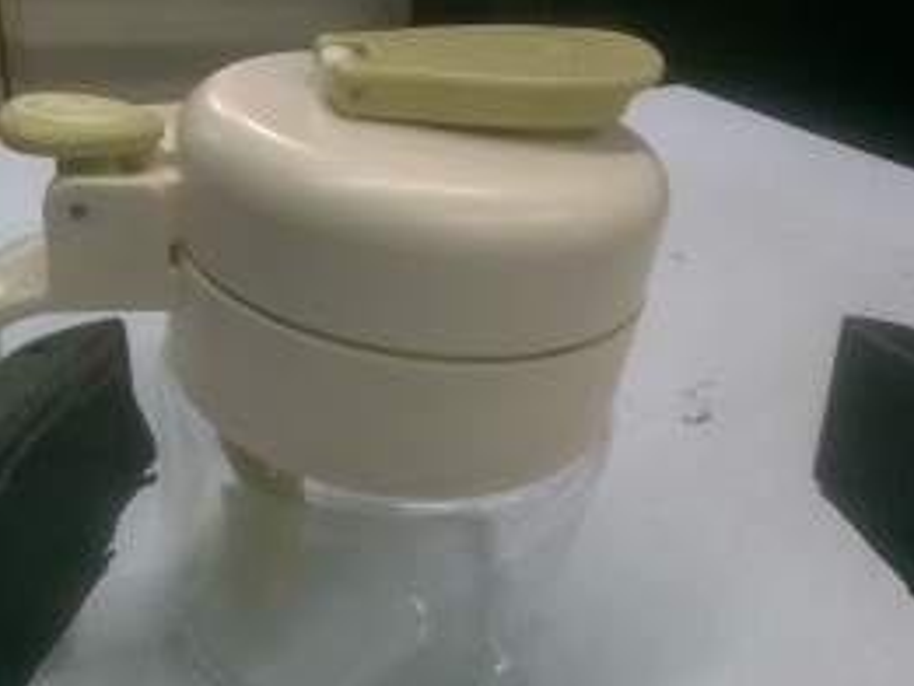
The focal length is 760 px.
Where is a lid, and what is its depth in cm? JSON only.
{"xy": [435, 239], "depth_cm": 9.4}
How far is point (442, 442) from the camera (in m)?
0.107
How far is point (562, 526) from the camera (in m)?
0.209
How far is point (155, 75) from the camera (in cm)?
153.6
